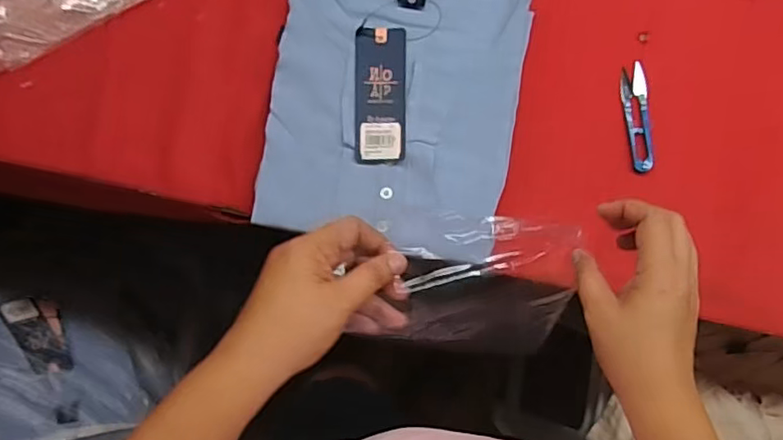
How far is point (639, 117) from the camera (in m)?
0.560
